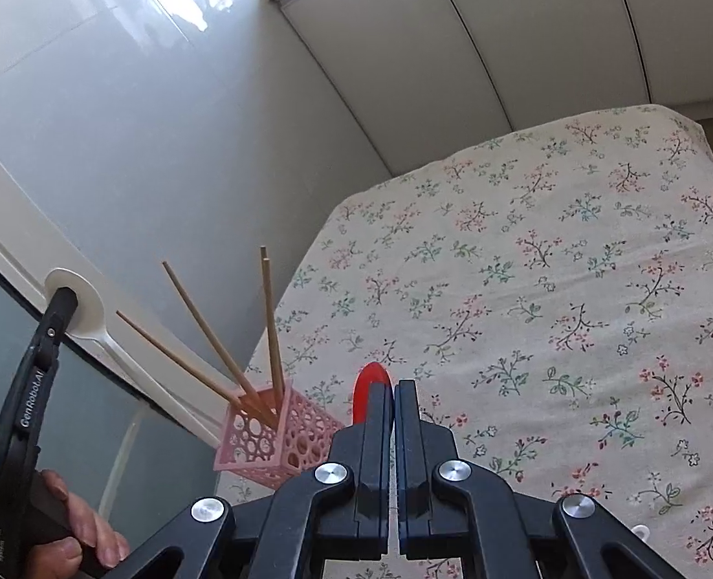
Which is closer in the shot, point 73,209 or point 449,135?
point 73,209

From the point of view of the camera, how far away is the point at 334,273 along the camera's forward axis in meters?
0.575

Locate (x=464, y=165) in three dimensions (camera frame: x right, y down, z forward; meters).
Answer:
(0.161, -0.187, 0.563)

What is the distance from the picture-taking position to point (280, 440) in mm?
283

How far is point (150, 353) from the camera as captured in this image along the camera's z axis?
1.342ft

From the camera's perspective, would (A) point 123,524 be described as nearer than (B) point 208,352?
Yes

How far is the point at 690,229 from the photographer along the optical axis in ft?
0.949

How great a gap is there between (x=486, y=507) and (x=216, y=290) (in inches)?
25.33

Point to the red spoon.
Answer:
(365, 379)

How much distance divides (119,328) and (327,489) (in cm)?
39.9

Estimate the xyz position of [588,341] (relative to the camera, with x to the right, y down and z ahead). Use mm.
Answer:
(197, 44, 295)

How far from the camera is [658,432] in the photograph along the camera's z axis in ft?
0.700

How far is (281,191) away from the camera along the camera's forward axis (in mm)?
818

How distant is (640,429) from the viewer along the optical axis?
0.737ft

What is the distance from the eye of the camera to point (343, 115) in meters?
1.048

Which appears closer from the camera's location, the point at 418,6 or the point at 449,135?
the point at 418,6

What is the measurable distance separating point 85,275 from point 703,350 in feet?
1.922

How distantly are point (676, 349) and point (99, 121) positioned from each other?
2.522ft
